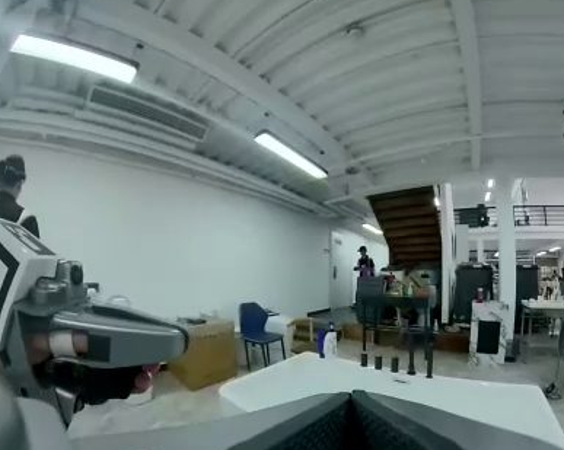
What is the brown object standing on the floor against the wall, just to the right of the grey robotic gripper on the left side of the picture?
It is a cardboard box.

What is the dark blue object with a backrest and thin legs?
A chair

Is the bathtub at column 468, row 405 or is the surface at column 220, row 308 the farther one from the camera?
The surface at column 220, row 308, by depth.

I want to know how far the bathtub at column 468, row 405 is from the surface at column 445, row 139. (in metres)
Somewhere around 2.67 m.

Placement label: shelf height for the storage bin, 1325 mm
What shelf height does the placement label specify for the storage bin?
The label specifies a shelf height of 1325 mm.

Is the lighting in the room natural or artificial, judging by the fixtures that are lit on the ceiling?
Artificial

